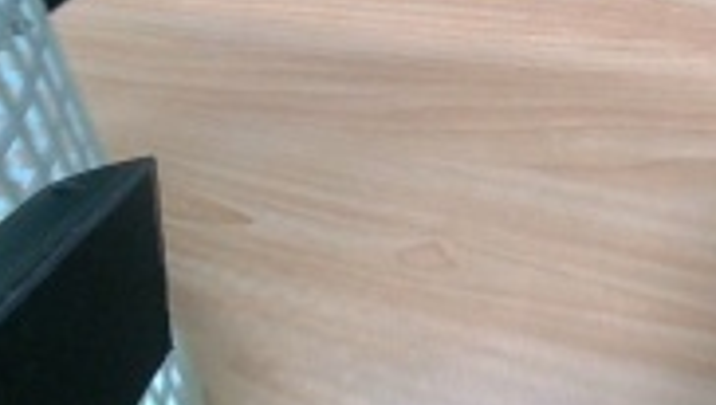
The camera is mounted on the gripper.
Does the point at (647, 261) lie beyond 200 mm of the camera? Answer in JSON. Answer: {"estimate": true}
What is the direct line distance between the point at (474, 355) and the point at (57, 17)? Give it in millimeters. Answer in JSON. Answer: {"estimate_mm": 353}
Using depth, how far is the point at (517, 399) from the point at (647, 261)? Give it in millimeters. Answer in JSON. Answer: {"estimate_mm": 60}
Please compute the straight-line distance between the point at (234, 226) and the point at (702, 1). Give it in millimeters. Answer in JSON. Answer: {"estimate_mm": 210}
Work out whether the point at (474, 355) or the point at (234, 226) is the more distant one. Answer in JSON. Answer: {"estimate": "point at (234, 226)"}
